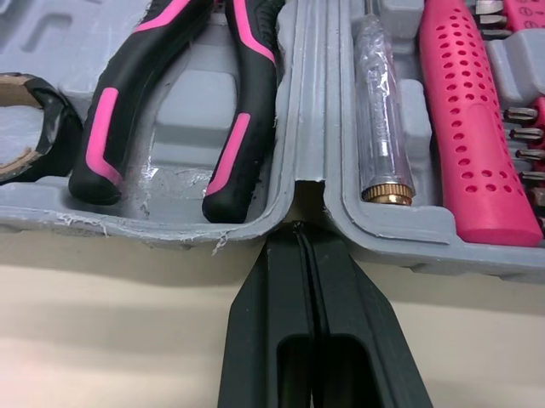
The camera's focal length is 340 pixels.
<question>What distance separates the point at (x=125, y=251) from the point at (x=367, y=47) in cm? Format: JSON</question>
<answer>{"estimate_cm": 10.1}</answer>
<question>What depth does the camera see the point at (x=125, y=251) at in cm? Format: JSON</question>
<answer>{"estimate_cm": 9.6}</answer>
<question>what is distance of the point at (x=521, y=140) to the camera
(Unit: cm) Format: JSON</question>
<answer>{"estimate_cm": 10.3}</answer>
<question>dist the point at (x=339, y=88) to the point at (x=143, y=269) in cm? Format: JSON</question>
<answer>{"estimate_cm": 7.7}</answer>
